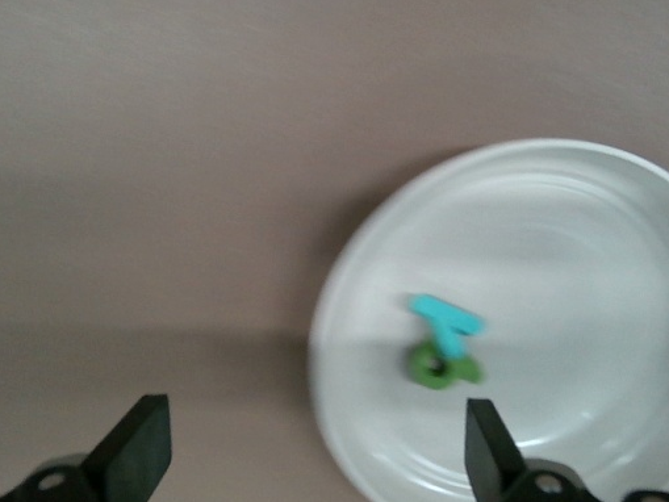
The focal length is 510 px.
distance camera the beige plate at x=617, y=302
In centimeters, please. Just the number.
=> 25
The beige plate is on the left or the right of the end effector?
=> right
